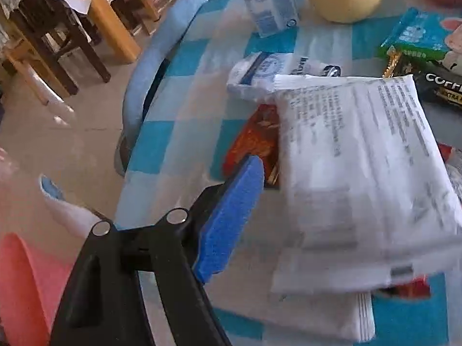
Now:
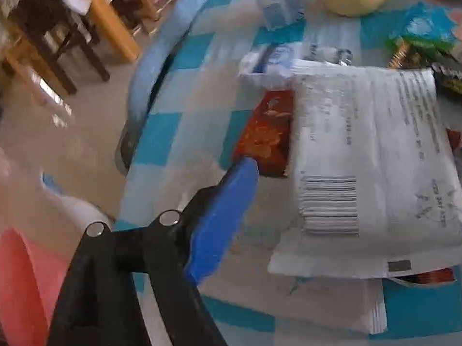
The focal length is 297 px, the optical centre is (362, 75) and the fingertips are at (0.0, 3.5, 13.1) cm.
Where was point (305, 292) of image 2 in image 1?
[294, 300]
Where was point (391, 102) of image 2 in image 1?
[375, 112]
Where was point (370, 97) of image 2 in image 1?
[354, 108]
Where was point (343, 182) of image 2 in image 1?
[336, 192]
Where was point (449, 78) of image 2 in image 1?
[442, 88]
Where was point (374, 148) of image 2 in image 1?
[363, 157]
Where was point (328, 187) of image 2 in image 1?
[321, 197]
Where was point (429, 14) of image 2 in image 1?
[422, 21]
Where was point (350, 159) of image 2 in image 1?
[339, 169]
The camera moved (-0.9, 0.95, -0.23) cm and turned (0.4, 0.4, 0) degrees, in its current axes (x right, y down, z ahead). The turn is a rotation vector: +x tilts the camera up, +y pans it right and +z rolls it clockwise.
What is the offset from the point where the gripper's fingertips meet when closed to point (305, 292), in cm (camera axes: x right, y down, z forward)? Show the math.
Match in image 1: (294, 300)
Lens distortion: too large to triangulate
Depth ≈ 13.0 cm
Right of the camera ≈ -3.1 cm
Down from the camera ≈ 12.0 cm
From the fingertips = (right, down, depth) − fingertips = (-3.1, 12.0, 13.0) − (0.0, 3.5, 13.1) = (-3.1, 8.5, -0.1) cm
Would the fingertips close on that exact spot? no
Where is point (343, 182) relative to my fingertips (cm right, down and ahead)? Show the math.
Match in image 1: (336, 192)
Lens distortion: too large to triangulate
Depth ≈ 12.8 cm
Right of the camera ≈ -0.9 cm
Down from the camera ≈ 4.8 cm
From the fingertips = (right, down, depth) − fingertips = (-0.9, 4.8, 12.8) − (0.0, 3.5, 13.1) = (-0.9, 1.3, -0.3) cm
Would the fingertips close on that exact spot? maybe
